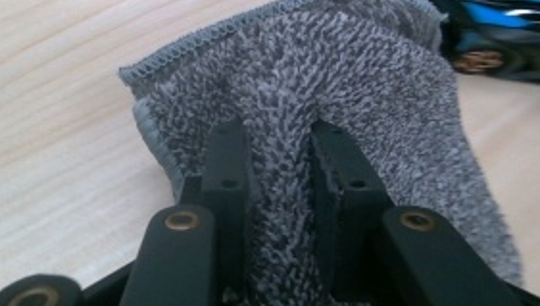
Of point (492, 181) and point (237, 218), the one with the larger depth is point (492, 181).
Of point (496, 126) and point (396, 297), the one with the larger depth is point (496, 126).
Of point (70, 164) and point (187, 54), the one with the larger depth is point (70, 164).
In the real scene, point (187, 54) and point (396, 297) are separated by 7.5 cm, point to point.
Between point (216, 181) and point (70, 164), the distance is 10.6 cm.
